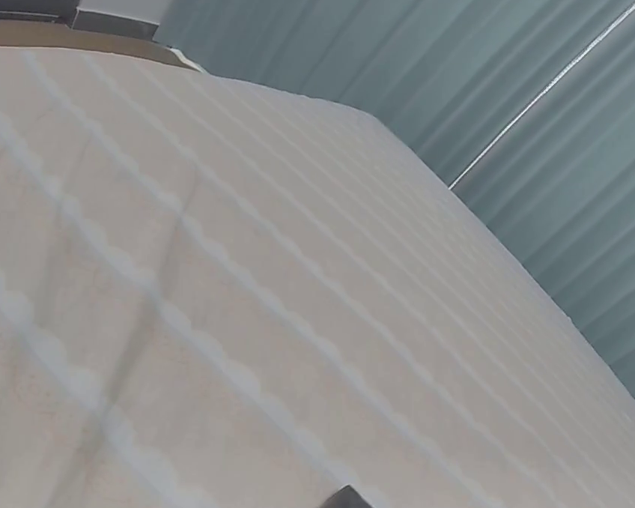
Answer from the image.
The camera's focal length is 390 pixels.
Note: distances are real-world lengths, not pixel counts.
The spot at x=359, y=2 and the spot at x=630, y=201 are 1253 millimeters apart.
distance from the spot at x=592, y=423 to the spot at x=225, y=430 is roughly 666 millimeters
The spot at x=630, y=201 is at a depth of 1133 millimeters.
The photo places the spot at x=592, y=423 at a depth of 533 millimeters.
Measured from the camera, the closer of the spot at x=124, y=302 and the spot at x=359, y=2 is the spot at x=124, y=302.
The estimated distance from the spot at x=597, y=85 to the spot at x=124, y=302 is 1517 millimeters.
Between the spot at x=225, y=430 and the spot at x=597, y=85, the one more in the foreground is the spot at x=225, y=430.
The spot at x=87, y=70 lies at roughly 408 millimeters from the camera.
